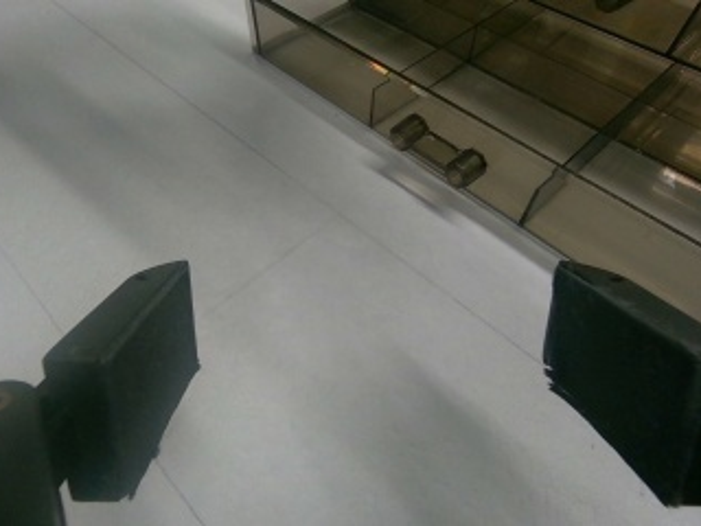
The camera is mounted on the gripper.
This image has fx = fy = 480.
1. From this vantage point, how far off is pixel (25, 323)? Tell me briefly.
It's about 14.1 cm away.
2. What is the depth value of pixel (104, 253)? Tell me briefly.
Its depth is about 15.8 cm.
3. Depth of pixel (355, 242) from the viewer? Tell me briefly.
It's roughly 16.6 cm from the lens.
4. Could you estimate how far pixel (334, 432) is from the camera? Tell me briefly.
The depth is 12.8 cm.
5. does pixel (7, 167) exceed 10 cm in distance from the camera
Yes.
6. More than 46 cm between the camera and pixel (119, 101)?
No.
7. How far from pixel (334, 432) is pixel (104, 253)? Tell me briefly.
Around 9.8 cm.
